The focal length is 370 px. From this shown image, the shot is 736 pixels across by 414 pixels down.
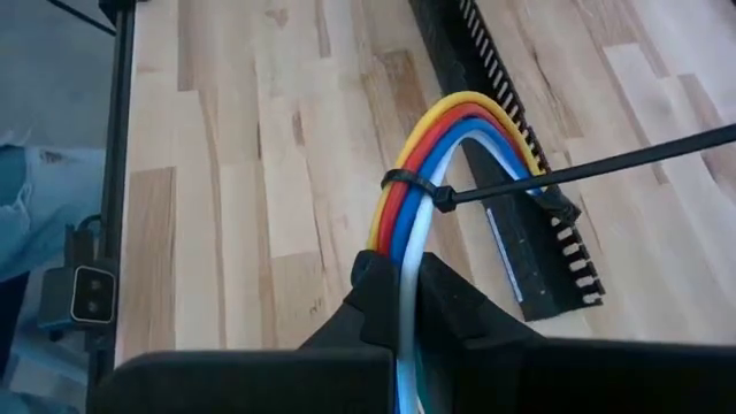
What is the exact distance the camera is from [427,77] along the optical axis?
418 mm

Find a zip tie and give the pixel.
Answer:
(418, 181)

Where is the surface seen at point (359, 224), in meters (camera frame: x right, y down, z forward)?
(-0.007, 0.016, 0.358)

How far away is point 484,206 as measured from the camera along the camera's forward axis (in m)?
0.361

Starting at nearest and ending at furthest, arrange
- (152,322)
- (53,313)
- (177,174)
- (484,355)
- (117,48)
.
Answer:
(484,355)
(53,313)
(152,322)
(177,174)
(117,48)

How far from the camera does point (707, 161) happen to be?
37.7 centimetres

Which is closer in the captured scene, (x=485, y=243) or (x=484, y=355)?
(x=484, y=355)

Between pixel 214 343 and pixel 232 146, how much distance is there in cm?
19.3

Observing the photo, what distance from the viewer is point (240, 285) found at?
33.7 centimetres

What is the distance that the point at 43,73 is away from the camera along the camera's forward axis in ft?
4.046

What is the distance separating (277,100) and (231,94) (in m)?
0.053

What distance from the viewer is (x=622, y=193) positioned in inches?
14.37

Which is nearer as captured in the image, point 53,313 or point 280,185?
point 53,313

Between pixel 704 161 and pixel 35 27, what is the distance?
6.119 ft

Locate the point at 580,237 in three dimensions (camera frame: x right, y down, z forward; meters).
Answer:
(0.180, 0.025, 0.315)

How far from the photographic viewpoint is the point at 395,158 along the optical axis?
0.383 m

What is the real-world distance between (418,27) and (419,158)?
1.289ft

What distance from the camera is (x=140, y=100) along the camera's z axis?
0.411 metres

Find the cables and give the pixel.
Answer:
(449, 151)
